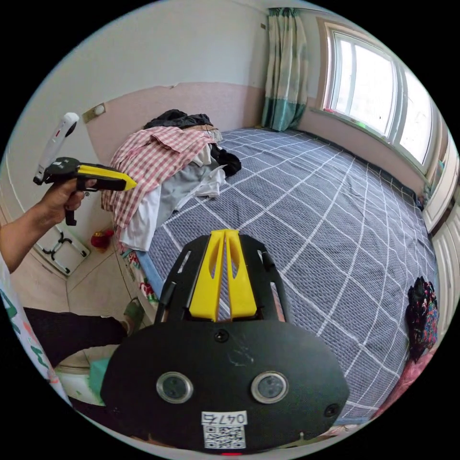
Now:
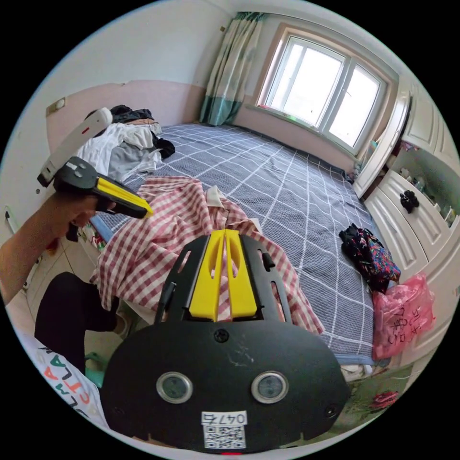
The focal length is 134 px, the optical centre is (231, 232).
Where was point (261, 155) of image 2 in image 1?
[336, 173]
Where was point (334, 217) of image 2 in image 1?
[407, 267]
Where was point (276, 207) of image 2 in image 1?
[359, 258]
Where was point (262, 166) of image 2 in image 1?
[341, 189]
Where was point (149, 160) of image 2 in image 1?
[211, 181]
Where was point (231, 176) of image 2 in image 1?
[310, 207]
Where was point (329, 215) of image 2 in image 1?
[404, 265]
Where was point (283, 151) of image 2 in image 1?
[356, 164]
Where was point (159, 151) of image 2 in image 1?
[222, 168]
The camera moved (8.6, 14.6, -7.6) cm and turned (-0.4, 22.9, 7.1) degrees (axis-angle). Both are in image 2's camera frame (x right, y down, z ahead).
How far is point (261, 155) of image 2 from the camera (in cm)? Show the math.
In image 1: (336, 173)
Lens distortion: too large to triangulate
Depth ~ 92.5 cm
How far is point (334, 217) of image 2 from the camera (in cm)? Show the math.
In image 1: (407, 267)
Lens distortion: too large to triangulate
Depth ~ 62.6 cm
